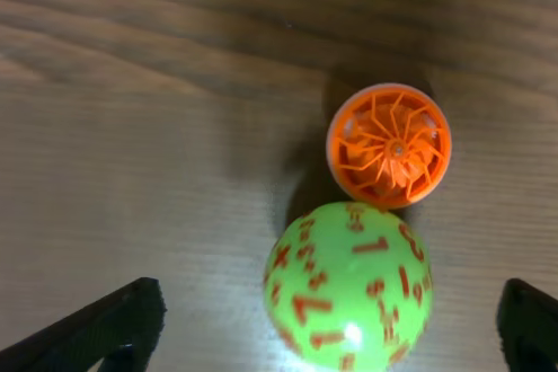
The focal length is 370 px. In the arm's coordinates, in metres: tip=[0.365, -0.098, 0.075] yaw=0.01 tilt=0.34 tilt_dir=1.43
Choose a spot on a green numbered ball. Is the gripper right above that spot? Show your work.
Green numbered ball: pixel (347, 275)
Spot straight below the gripper: (316, 264)
Gap right in the picture ~ 0.009 m
Gap up in the picture ~ -0.003 m
Picture right, in the arm's axes = (cos(yaw), sin(yaw)) = (cos(0.01), sin(0.01)) = (1.000, 0.010)
Picture up, in the arm's axes = (-sin(yaw), cos(yaw)) = (-0.010, 1.000)
Move = gap right * picture right + gap up * picture up = 0.009 * (1.000, 0.010) + (-0.003) * (-0.010, 1.000) = (0.009, -0.003) m
Target = tip + move = (0.365, -0.098) + (0.009, -0.003) = (0.374, -0.101) m
Length of the move = sqrt(0.009**2 + (-0.003)**2) = 0.009 m
Lined up (within 0.02 m)? 0.009 < 0.02, so yes
